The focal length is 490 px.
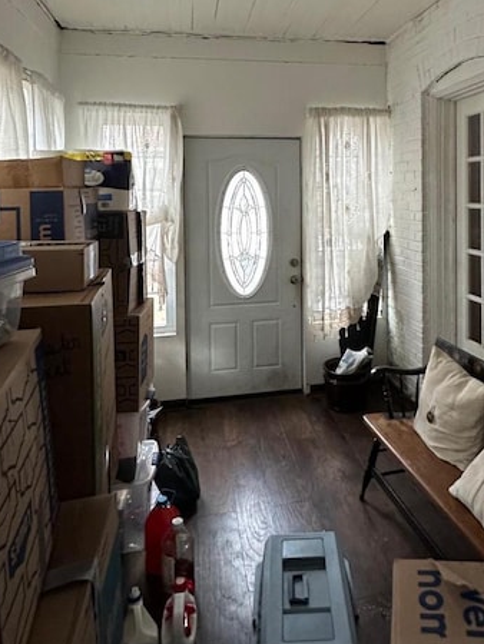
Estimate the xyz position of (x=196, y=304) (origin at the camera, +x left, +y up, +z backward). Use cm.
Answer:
(32, 19, -390)

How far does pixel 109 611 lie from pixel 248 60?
3.35 m

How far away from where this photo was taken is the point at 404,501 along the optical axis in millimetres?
2687

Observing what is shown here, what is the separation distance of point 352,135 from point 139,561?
300 centimetres

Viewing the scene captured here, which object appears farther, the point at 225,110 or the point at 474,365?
the point at 225,110

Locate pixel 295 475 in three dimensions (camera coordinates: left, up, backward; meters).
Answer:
(-0.33, -0.81, -3.03)

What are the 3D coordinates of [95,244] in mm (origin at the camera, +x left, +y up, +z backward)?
(457, 270, -1599)

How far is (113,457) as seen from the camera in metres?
1.75

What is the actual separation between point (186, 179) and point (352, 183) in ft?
4.24

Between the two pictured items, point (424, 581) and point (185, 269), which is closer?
point (424, 581)

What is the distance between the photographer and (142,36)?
3.30 m

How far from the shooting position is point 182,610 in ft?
6.06

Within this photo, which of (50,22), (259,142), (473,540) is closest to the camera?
(473,540)

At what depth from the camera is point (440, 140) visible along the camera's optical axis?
2970 millimetres

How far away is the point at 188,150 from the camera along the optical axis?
3592mm

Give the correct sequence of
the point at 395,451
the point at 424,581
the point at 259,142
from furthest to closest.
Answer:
1. the point at 259,142
2. the point at 395,451
3. the point at 424,581

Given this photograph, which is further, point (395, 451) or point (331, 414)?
point (331, 414)

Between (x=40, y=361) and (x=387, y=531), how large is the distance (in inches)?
76.3

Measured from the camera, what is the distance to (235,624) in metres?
2.15

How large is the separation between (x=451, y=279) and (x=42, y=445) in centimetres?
279

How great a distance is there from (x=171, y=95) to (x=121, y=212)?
1969 millimetres

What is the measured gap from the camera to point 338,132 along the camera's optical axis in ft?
11.6

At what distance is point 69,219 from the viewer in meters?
1.68
